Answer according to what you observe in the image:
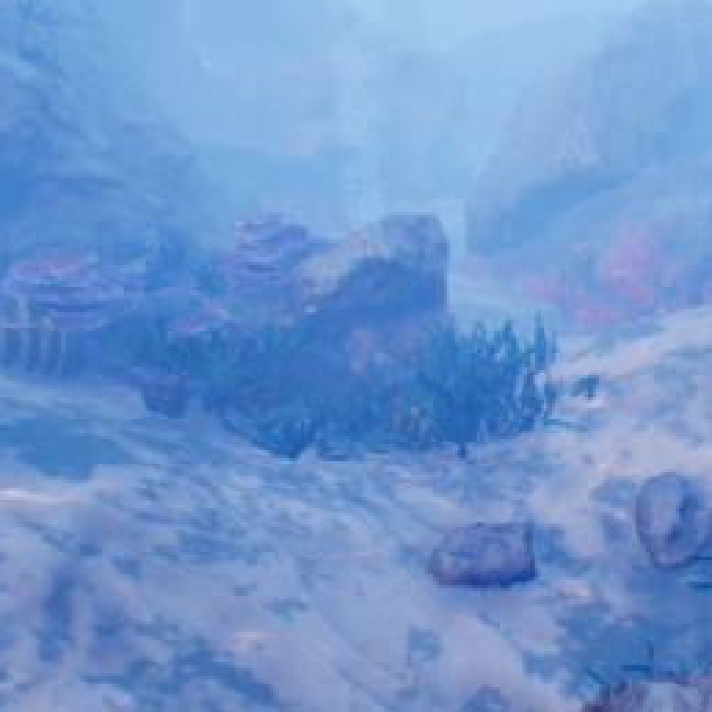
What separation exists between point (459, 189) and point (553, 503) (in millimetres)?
22025

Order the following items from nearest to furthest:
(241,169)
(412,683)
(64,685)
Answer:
(64,685) < (412,683) < (241,169)

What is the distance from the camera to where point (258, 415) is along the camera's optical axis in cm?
1155

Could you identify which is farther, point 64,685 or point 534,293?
point 534,293

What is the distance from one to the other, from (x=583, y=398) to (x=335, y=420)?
334 centimetres

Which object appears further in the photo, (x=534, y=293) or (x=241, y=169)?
(x=241, y=169)

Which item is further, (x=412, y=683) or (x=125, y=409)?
(x=125, y=409)

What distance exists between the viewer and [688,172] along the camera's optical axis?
20168 mm

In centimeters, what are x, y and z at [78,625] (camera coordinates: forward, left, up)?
(681, 202, -204)

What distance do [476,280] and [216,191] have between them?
5979 mm

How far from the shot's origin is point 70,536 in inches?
299

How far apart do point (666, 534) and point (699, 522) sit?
0.53m

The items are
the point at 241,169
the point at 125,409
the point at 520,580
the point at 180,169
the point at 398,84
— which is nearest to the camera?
the point at 520,580

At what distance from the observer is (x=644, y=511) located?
347 inches

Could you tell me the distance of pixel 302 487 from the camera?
10003mm

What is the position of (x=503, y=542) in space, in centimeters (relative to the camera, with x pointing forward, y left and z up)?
(887, -155, -195)

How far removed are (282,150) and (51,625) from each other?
73.8 feet

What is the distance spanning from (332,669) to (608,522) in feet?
12.6

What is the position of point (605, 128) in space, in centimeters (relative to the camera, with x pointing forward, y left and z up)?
(1991, -570, 504)

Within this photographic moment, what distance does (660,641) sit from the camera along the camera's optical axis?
793 centimetres

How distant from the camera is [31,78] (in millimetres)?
15014

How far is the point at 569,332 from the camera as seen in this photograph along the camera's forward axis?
16.4 m

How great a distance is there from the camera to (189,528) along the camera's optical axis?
824 cm
